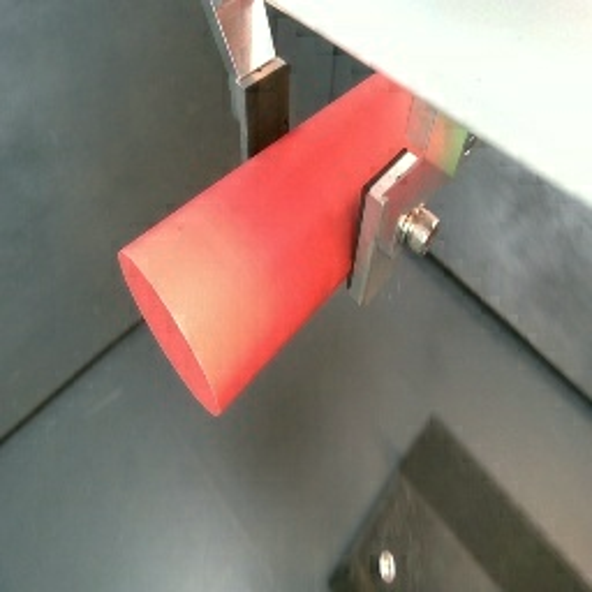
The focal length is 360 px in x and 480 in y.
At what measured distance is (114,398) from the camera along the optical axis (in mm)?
279

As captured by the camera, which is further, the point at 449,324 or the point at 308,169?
the point at 449,324

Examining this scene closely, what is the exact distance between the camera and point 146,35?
0.288 m

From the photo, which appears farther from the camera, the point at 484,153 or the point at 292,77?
the point at 292,77

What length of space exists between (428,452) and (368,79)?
7.28 inches

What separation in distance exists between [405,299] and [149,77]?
263 millimetres

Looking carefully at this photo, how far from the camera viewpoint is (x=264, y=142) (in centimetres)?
16.2

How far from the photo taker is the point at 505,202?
1.045 feet

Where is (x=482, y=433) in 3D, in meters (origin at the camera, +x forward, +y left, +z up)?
(0.284, -0.152, -0.080)

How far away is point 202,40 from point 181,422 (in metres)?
0.242

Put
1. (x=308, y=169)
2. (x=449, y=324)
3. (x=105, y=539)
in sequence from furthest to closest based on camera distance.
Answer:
1. (x=449, y=324)
2. (x=105, y=539)
3. (x=308, y=169)

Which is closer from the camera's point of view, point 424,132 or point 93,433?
point 424,132

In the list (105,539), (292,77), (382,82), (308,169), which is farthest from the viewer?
(292,77)

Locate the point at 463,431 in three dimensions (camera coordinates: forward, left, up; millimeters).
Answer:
(283, -137, -78)

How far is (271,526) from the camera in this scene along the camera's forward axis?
0.812ft

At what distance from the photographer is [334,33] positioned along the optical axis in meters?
0.078

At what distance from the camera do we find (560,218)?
0.983 feet

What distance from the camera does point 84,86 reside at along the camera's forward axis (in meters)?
0.266

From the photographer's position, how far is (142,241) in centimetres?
11.7

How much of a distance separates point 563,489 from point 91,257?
38.1 cm

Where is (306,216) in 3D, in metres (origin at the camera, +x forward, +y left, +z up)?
(0.128, -0.006, 0.022)

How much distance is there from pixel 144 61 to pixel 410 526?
329 mm

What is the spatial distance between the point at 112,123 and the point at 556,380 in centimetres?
39.8
